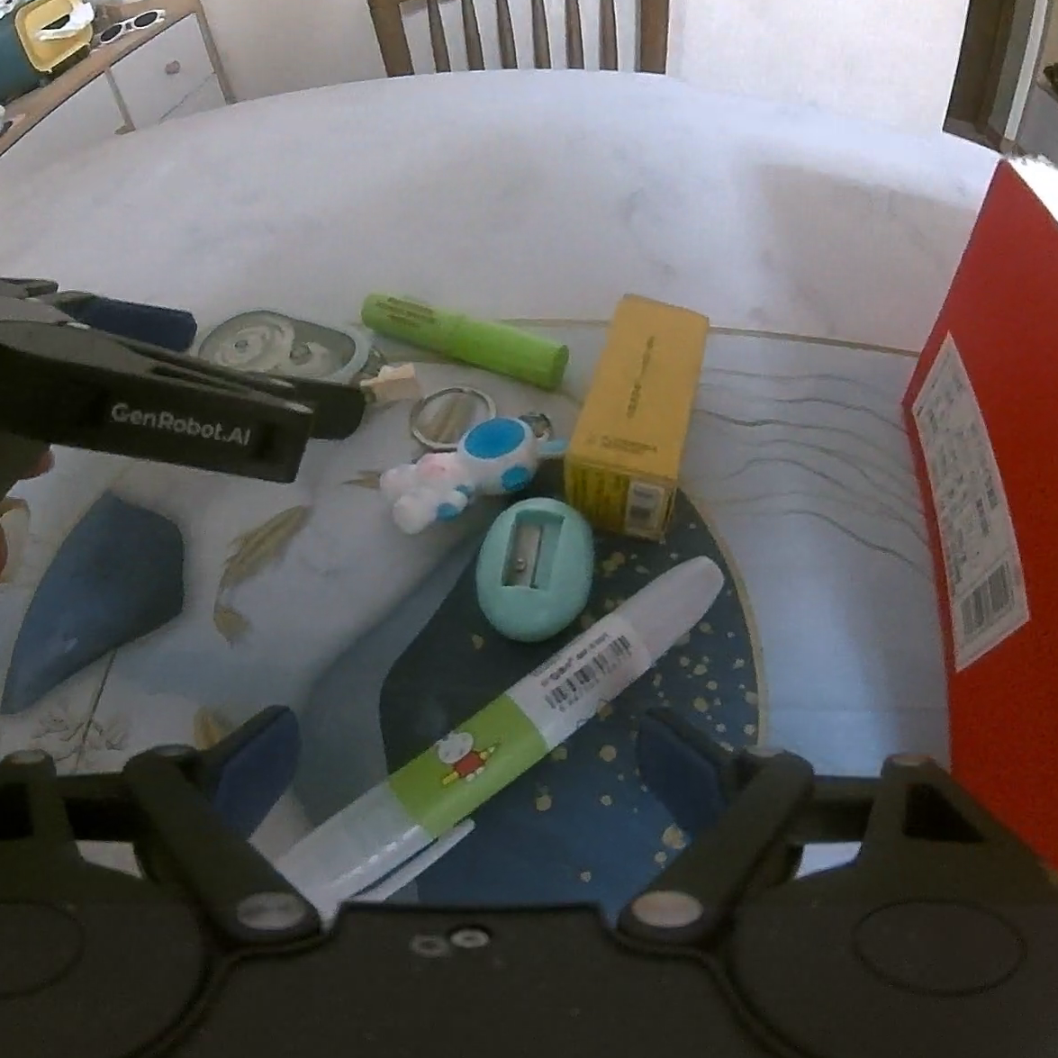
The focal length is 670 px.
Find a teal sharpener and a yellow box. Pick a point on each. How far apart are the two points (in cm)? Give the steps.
Teal sharpener: pixel (537, 569), depth ≈ 17.3 cm
Yellow box: pixel (636, 416), depth ≈ 17.8 cm
Offset across the image ≈ 5.1 cm
Depth offset = 17.8 - 17.3 = 0.5 cm
Distance = sqrt(offset across the image^2 + depth offset^2) = sqrt(5.1^2 + 0.5^2) = 5.1 cm
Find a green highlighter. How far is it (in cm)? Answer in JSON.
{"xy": [465, 339], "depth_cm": 23.0}
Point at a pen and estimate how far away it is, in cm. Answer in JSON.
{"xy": [519, 727], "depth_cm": 15.4}
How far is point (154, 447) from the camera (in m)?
0.141
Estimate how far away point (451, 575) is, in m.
0.197
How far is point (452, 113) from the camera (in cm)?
35.8
